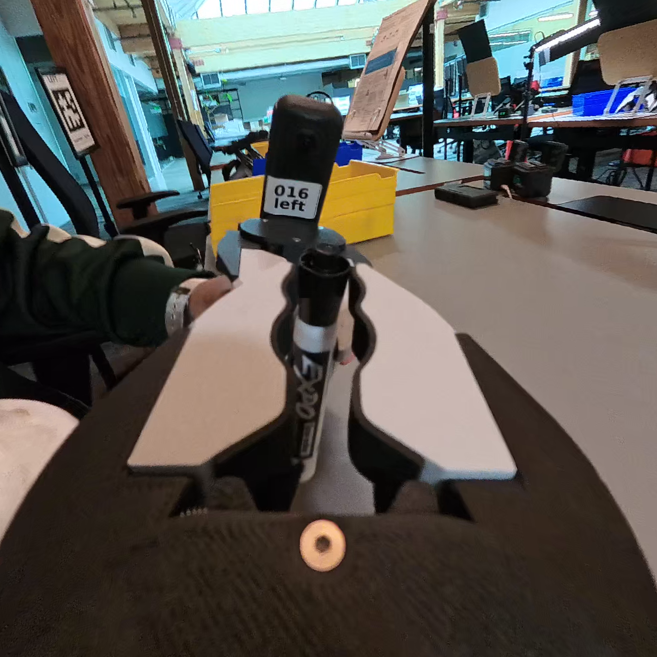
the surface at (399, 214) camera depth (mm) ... 694
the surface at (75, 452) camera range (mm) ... 68
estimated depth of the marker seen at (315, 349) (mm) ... 141
